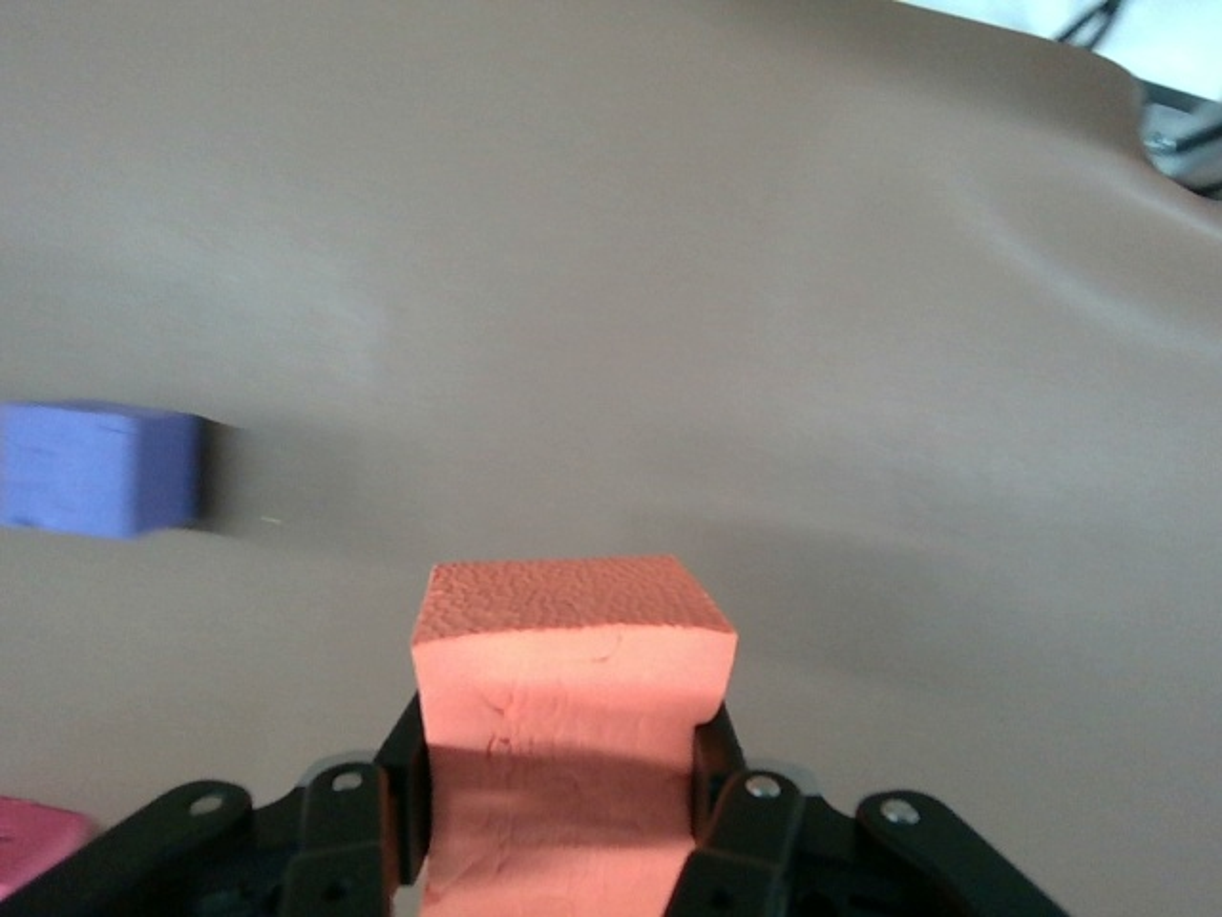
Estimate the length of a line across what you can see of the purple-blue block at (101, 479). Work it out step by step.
Physical span ~ 6.2 cm
Edges: (100, 535), (104, 405)
Span in pixels = sqrt((104 - 100)**2 + (535 - 405)**2) = 130 px
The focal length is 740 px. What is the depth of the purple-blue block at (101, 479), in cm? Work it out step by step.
Depth = focal length * physical span / span in pixels = 740 * 6.2 / 130 = 35.3 cm
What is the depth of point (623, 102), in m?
0.39
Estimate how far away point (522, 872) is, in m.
0.14
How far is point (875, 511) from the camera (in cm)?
42.3
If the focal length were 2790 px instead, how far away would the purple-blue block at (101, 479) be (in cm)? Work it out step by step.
Depth = focal length * physical span / span in pixels = 2790 * 6.2 / 130 = 133.1 cm
